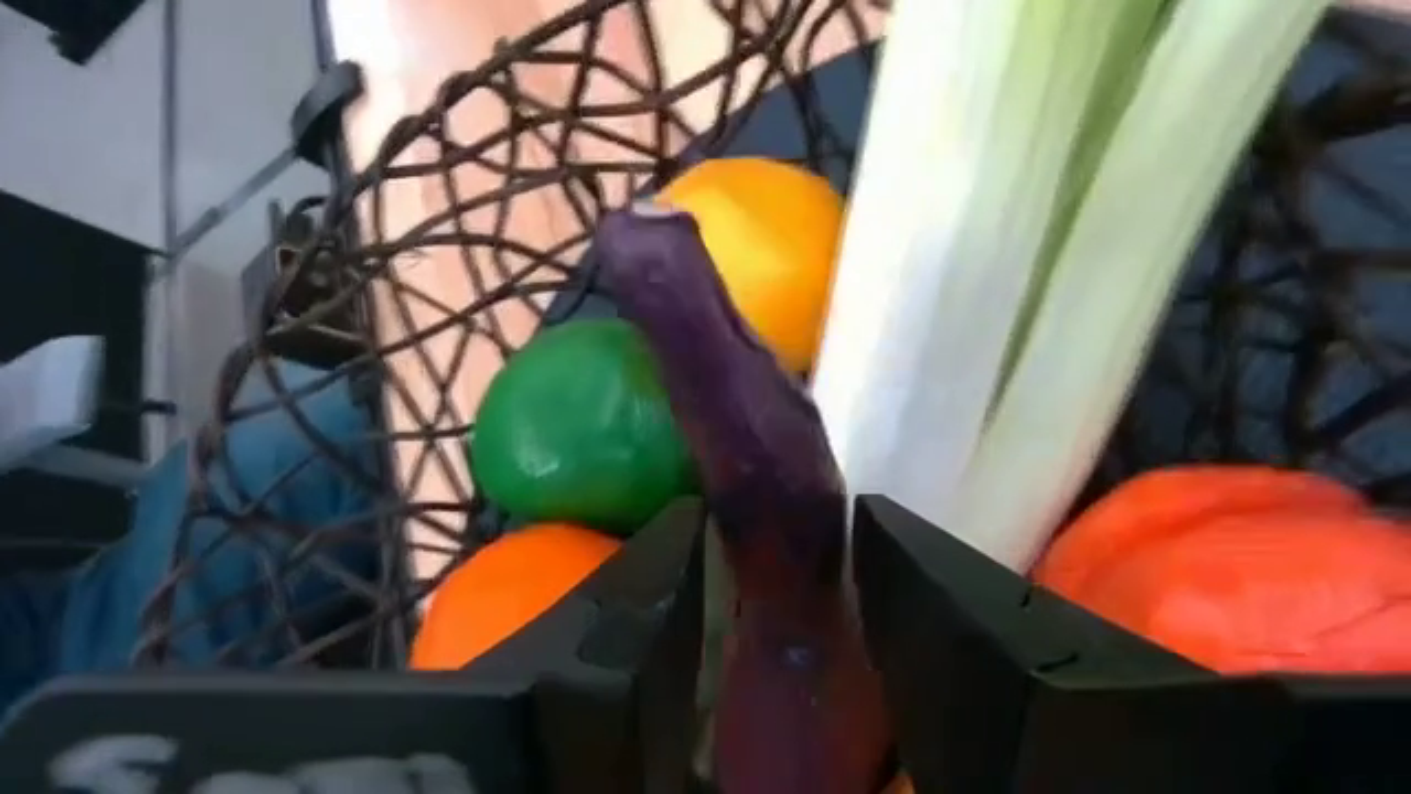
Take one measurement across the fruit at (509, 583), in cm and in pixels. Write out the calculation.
True size ~ 5.1 cm
Opposite edges: (413, 652), (585, 529)
Size in pixels = sqrt((585 - 413)**2 + (652 - 529)**2) = 211 px
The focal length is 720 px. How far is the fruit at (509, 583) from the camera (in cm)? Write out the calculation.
Distance = focal length * true size / size in pixels = 720 * 5.1 / 211 = 17.4 cm
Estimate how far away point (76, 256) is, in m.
1.817
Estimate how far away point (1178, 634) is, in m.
0.101
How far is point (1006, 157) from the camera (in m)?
0.102
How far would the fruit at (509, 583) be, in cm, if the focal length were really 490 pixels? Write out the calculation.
Distance = focal length * true size / size in pixels = 490 * 5.1 / 211 = 11.8 cm
